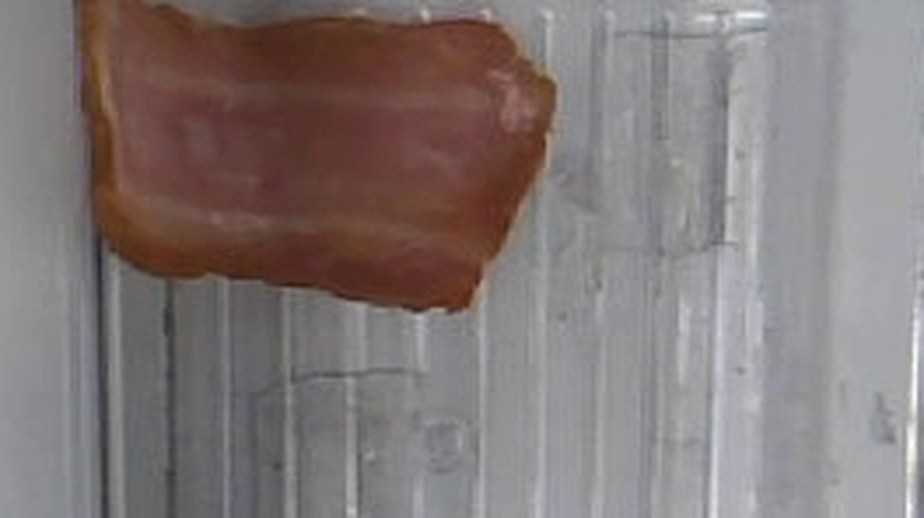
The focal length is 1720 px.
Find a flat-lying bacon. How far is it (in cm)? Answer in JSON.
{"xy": [348, 155], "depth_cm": 29.6}
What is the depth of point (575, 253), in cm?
31.0
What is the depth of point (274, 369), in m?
0.305
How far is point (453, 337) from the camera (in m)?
0.308
